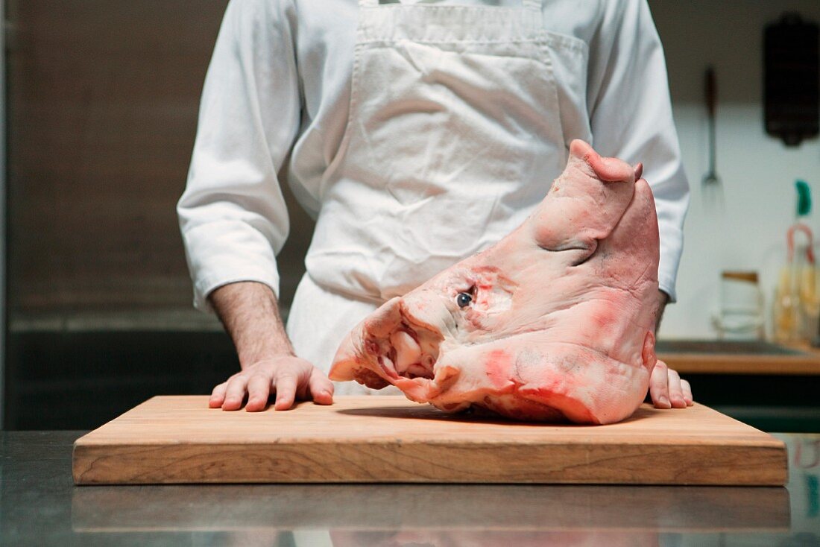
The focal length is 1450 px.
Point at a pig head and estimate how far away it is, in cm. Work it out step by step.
Location: (531, 310)
Edge pixels: (332, 378), (657, 238)
Size in the image = √((657 - 332)² + (378 - 238)²) = 354 px
Actual size ≈ 32.0 cm
Distance = focal length × actual size / size in the image = 1450 × 32.0 / 354 = 131.1 cm
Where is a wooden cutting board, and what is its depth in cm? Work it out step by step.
Location: (423, 444)
Edge pixels: (78, 444), (781, 449)
Size in the image = √((781 - 78)² + (449 - 444)²) = 703 px
Actual size ≈ 57.1 cm
Distance = focal length × actual size / size in the image = 1450 × 57.1 / 703 = 117.8 cm
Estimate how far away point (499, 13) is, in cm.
157.5
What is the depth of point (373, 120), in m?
1.606
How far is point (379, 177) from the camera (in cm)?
161.2
